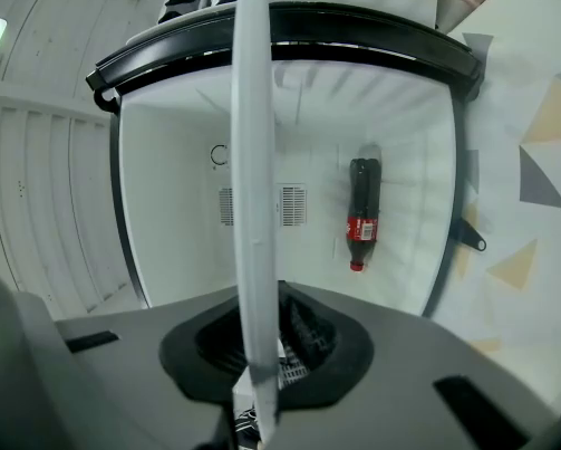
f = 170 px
Looking at this photo, is the surface at (317,152) or the surface at (388,139) farther from where the picture was taken?

the surface at (317,152)

Estimate the camera's range to the surface at (165,130).

202 mm

Tell me if the surface at (327,117) is nearer to the camera than 200 mm.

nope

